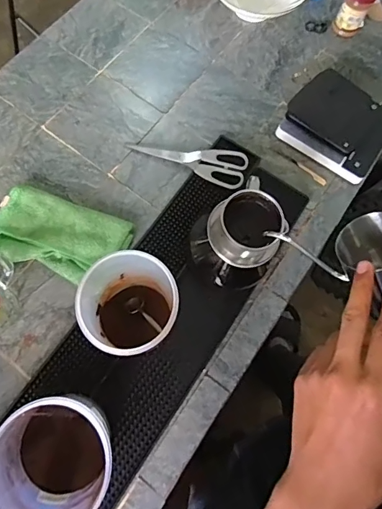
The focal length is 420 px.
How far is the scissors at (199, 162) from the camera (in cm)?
69.2
